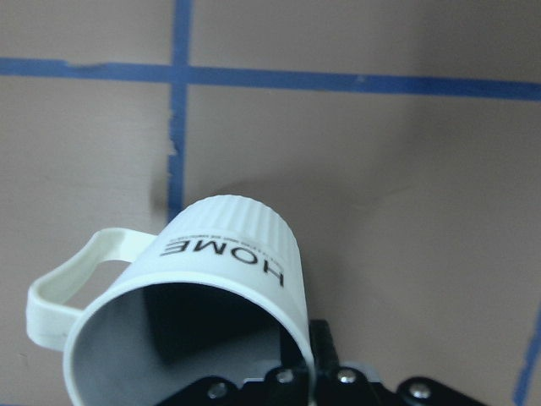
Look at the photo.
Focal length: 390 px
the surface at (73, 79) camera depth = 22.4 centimeters.
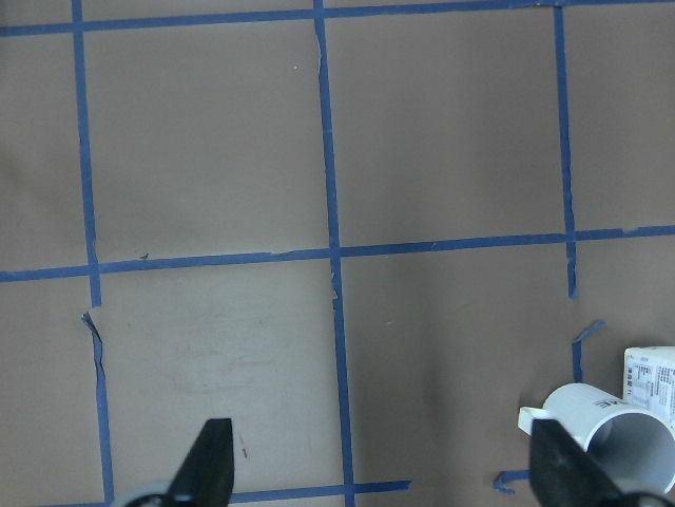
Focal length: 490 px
the surface at (394, 458) camera depth = 49.3 centimeters.
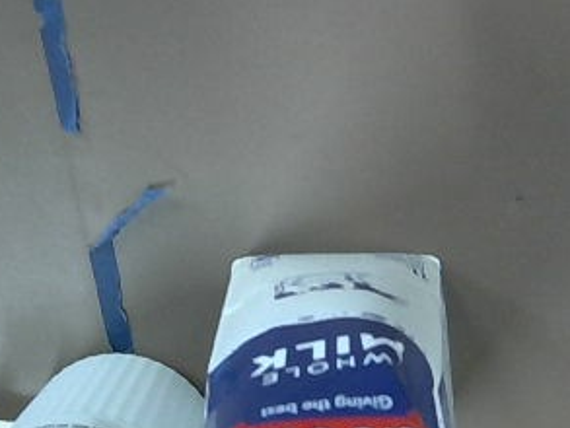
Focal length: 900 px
the surface at (549, 166) camera depth = 34.3 centimeters.
